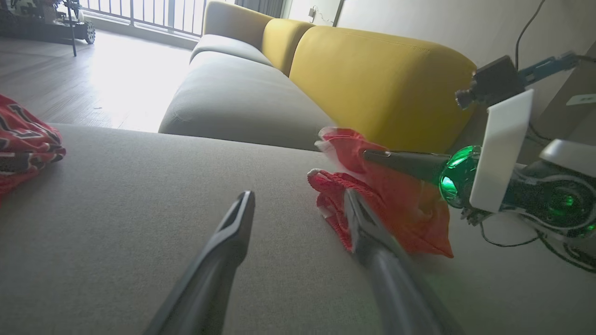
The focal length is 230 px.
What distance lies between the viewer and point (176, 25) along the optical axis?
9.488 feet

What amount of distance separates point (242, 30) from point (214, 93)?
1866 millimetres

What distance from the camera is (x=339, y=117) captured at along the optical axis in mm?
845

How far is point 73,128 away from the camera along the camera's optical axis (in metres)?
0.323

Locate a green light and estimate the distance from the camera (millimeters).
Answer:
[459,174], 191 millimeters

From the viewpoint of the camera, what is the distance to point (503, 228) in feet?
1.380

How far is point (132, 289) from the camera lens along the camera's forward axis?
6.79 inches

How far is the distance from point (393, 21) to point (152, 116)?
52.92 inches

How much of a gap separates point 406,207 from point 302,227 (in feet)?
0.411

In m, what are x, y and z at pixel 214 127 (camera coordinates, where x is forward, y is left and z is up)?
(0.571, 0.206, 0.081)

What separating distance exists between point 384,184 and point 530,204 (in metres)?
0.124

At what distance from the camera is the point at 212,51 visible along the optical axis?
137.3cm

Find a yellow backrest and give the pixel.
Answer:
[373,79]

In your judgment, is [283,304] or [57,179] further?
[57,179]

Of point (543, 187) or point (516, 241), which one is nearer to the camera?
point (543, 187)

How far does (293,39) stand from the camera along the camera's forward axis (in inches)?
57.08

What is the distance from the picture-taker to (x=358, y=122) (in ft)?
2.449

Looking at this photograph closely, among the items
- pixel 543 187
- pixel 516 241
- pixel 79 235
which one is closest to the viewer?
pixel 543 187

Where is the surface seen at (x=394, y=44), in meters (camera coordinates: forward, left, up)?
(0.692, -0.303, 0.356)
